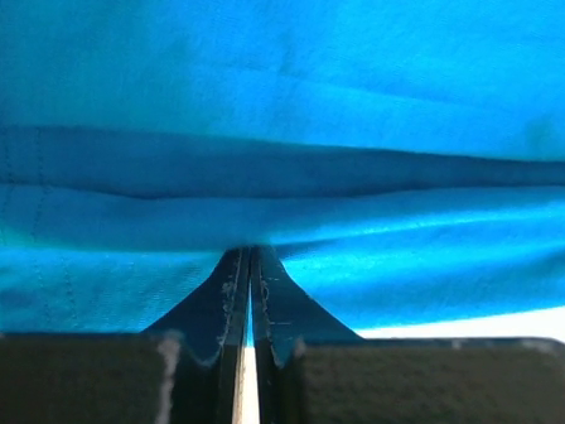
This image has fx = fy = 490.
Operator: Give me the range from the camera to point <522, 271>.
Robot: 0.200 meters
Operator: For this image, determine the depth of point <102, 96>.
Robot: 0.100 meters
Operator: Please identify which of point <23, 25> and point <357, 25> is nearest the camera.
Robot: Point <23, 25>
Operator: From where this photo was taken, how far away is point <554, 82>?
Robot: 0.138 meters
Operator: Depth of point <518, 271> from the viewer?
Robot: 0.200 meters
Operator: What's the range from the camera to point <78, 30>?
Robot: 0.090 meters
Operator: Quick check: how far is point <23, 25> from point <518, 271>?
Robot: 0.189 meters
